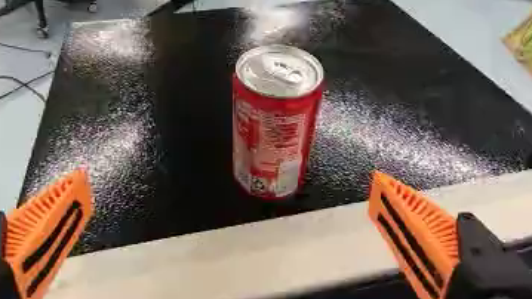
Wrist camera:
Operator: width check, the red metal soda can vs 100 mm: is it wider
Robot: no
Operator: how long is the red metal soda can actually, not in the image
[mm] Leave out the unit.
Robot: 111
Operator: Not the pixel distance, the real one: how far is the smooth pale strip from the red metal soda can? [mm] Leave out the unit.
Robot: 104
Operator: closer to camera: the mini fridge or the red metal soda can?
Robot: red metal soda can
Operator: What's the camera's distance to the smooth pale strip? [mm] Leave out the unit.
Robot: 233
